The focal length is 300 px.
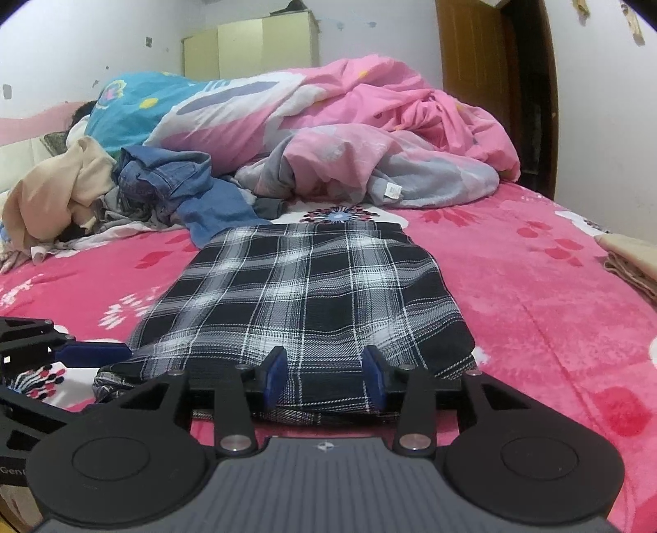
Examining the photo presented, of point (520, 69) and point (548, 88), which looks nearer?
point (548, 88)

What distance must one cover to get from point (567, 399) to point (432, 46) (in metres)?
2.585

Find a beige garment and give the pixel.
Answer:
[53, 193]

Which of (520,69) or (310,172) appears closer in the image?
(310,172)

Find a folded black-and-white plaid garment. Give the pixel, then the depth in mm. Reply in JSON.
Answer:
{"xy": [312, 295], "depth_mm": 202}

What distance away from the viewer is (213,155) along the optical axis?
2.042 ft

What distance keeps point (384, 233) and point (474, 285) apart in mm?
100

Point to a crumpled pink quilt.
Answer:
(370, 123)

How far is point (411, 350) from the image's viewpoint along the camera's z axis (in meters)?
0.145

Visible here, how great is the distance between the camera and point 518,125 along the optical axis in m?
1.884

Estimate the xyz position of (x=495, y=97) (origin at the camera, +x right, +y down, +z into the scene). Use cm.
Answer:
(126.5, -140.2, 176.2)

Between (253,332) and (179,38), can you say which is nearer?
(253,332)

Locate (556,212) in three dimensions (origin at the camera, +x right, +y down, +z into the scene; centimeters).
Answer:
(49.8, -15.3, 52.6)

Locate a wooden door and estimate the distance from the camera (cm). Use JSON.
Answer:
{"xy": [472, 49], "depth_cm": 154.7}

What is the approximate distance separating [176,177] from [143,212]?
143mm

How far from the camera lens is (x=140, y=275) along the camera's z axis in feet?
1.167

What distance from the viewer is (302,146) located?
504 millimetres

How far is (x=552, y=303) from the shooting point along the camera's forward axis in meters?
0.231

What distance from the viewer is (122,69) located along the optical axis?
1.177 meters

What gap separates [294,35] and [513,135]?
72.06 inches

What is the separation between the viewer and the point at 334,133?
0.514 m
